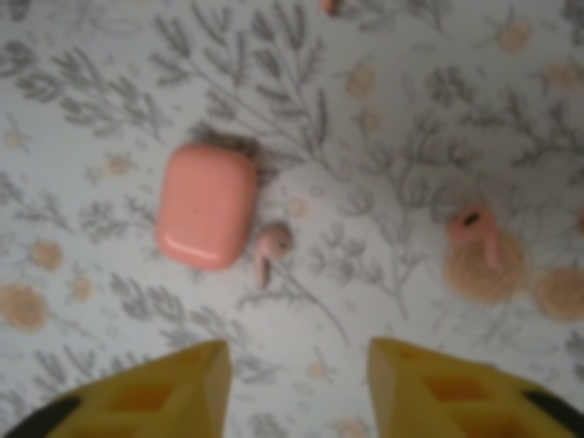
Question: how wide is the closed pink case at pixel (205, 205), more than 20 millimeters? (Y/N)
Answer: Y

